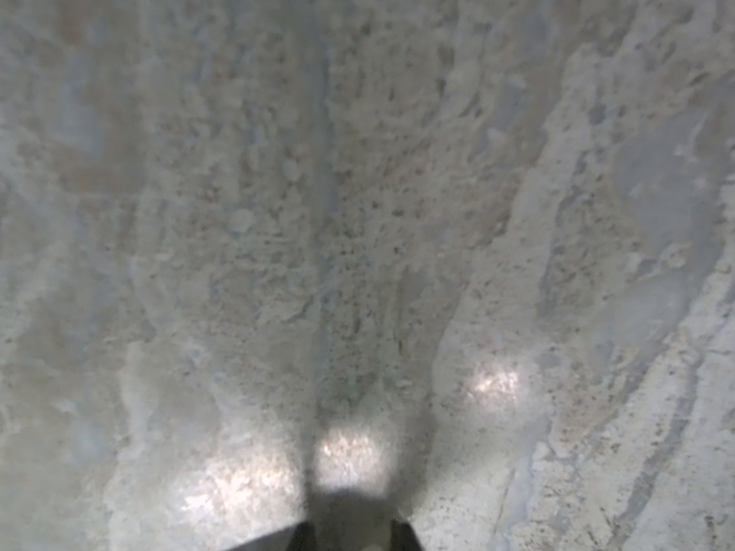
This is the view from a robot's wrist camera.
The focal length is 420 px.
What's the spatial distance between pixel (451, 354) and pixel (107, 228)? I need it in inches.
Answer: 2.6 inches
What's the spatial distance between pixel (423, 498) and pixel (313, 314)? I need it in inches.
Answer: 1.9 inches
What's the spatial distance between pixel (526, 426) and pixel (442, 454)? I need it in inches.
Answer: 0.7 inches
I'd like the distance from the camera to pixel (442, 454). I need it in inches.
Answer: 3.6 inches
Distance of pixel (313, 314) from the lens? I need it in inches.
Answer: 3.2 inches
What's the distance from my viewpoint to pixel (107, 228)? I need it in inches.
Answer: 2.9 inches
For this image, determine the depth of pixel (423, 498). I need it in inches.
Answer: 3.7 inches
